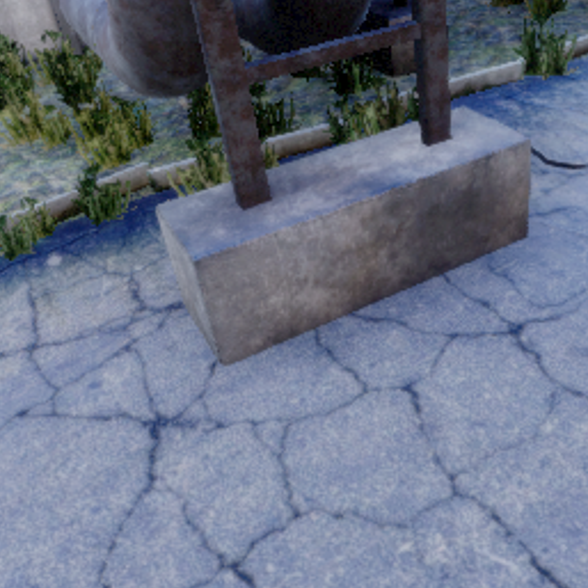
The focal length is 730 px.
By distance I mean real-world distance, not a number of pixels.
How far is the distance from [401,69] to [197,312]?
139 inches

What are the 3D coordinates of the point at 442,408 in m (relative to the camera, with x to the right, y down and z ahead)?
(0.62, 0.46, 2.97)

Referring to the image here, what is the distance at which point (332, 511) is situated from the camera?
268 centimetres

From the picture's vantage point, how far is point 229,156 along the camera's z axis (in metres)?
3.18

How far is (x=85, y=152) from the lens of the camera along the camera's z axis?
5682 mm

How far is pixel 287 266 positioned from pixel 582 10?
5.49 metres

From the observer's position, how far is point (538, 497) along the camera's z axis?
8.35 feet

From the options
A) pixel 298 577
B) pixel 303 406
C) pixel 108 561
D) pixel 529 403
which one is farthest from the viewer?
pixel 303 406

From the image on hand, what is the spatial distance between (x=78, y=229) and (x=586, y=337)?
3093mm

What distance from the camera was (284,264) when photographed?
325 cm

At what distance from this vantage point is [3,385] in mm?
3589

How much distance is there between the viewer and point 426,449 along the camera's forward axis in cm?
281

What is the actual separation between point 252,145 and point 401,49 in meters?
3.30

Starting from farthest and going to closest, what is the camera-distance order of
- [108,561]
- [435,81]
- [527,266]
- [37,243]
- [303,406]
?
[37,243] > [527,266] > [435,81] > [303,406] > [108,561]

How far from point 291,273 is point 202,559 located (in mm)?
1230

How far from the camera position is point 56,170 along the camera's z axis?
550 centimetres

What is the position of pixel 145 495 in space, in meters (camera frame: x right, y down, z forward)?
(-0.53, 0.74, 2.90)

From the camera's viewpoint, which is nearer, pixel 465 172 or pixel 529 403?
pixel 529 403

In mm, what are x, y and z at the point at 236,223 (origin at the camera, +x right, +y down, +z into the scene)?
(-231, -320, 3243)

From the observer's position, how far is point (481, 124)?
3.69 meters

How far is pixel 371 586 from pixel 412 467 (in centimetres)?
49

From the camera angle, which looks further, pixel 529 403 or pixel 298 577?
pixel 529 403
